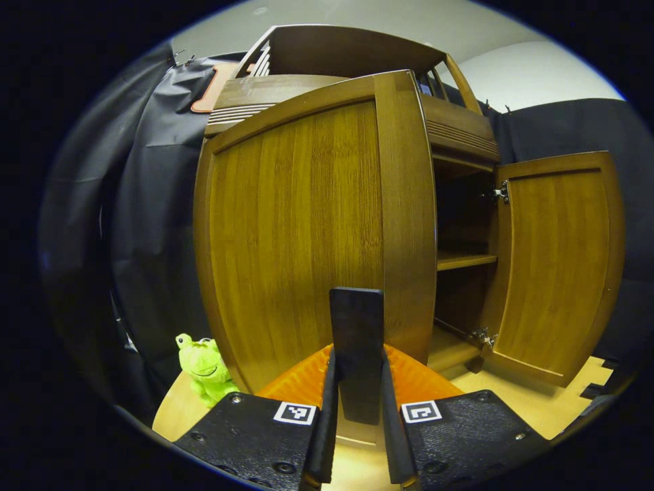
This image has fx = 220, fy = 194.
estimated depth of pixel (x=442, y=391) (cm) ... 6.2
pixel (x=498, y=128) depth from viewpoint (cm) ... 72.3
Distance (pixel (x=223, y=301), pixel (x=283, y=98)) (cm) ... 31.4
